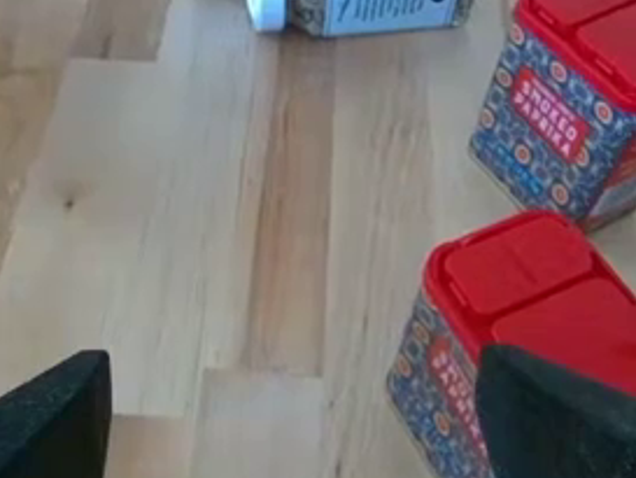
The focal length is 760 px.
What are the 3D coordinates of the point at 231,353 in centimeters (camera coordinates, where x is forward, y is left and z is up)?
(28.3, 3.3, -4.3)

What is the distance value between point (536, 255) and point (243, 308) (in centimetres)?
12.0

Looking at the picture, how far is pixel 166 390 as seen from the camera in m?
0.27

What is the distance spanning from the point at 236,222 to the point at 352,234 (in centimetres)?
4.9

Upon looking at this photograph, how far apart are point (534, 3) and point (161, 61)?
176mm

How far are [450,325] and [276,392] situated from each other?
0.292 feet

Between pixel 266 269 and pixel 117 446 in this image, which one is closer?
pixel 117 446

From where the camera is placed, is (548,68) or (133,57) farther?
(133,57)

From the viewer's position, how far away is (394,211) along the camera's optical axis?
12.85 inches

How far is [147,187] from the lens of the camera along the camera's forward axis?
1.060 feet

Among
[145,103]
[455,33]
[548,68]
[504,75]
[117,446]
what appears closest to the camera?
[117,446]

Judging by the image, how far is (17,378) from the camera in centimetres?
26.9

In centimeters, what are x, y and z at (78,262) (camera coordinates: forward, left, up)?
(29.9, 9.9, -1.0)

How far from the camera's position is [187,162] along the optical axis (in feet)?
1.09

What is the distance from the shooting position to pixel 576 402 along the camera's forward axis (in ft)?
0.29

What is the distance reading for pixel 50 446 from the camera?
76 mm

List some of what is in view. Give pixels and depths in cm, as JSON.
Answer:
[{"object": "tins", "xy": [567, 301], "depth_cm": 21.0}]

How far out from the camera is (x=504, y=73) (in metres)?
0.31
